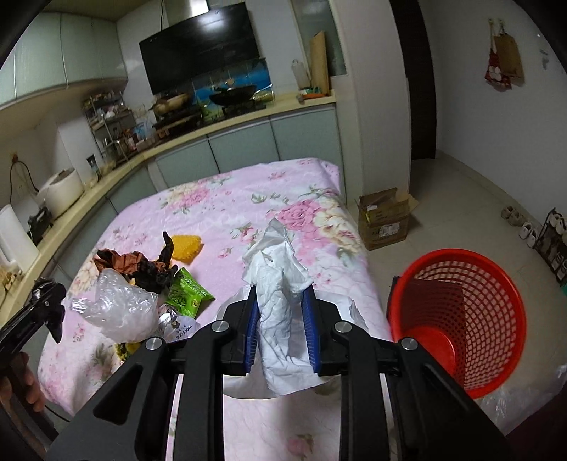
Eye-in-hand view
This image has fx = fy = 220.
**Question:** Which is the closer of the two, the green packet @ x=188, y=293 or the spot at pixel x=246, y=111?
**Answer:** green packet @ x=188, y=293

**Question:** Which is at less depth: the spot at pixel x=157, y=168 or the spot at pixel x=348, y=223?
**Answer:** spot at pixel x=348, y=223

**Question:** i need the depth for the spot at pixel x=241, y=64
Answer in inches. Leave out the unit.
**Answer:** 49.7

